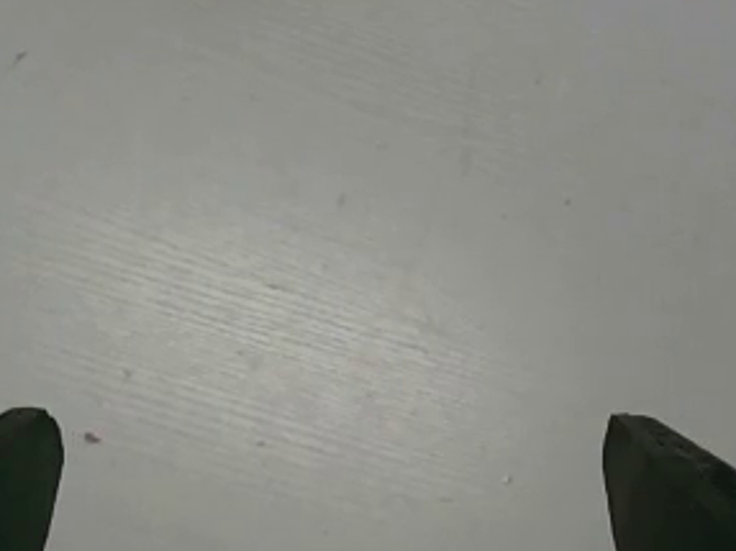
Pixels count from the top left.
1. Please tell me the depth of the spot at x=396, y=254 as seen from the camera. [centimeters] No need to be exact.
47
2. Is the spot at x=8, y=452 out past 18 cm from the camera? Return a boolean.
false
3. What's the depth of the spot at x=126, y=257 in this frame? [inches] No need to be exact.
17
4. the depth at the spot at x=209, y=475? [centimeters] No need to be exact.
42
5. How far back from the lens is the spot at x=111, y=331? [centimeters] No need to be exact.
43
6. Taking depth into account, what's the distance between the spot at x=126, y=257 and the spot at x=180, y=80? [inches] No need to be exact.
3
